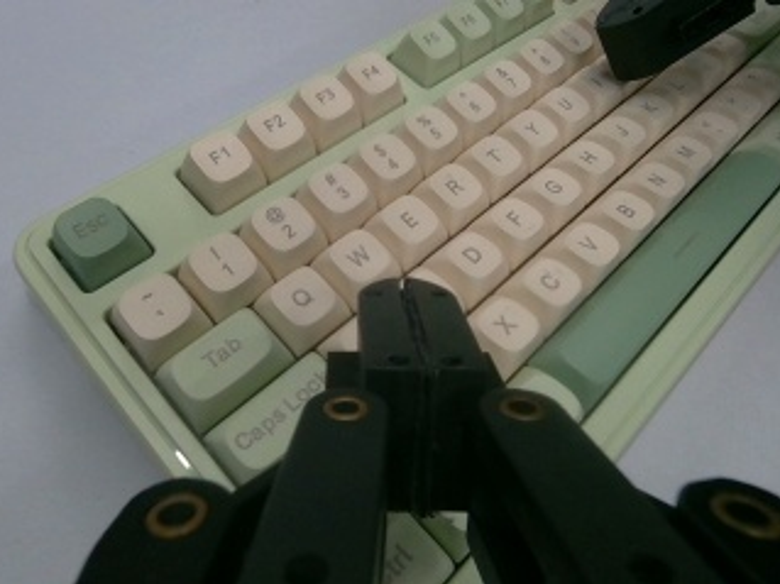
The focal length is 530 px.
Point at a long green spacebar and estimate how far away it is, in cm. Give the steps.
Position in the image: (590, 348)
Opposite edges: (639, 250), (685, 294)
Size in pixels = sqrt((685 - 639)**2 + (294 - 250)**2) = 64 px
Real size ~ 1.6 cm
Distance = focal length * real size / size in pixels = 530 * 1.6 / 64 = 13.2 cm
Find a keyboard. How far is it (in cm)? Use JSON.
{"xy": [460, 164], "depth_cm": 15.9}
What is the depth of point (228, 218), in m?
0.144
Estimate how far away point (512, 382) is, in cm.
12.7
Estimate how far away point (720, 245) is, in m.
0.151
